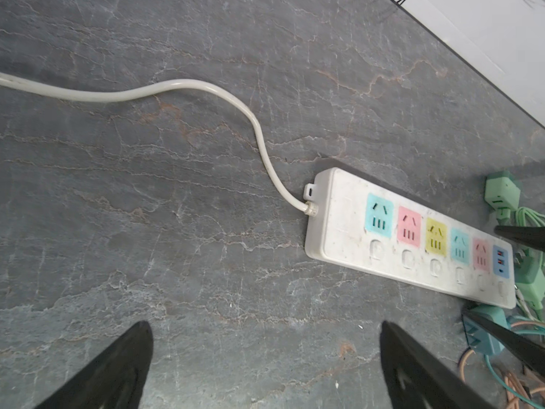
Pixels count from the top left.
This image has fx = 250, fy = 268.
Forward distance along the gripper's axis, fingertips to the white power strip at [372, 231]?
Answer: 12.7 cm
lateral delta fingertips to the white power strip at [372, 231]
Answer: right by 10.0 cm
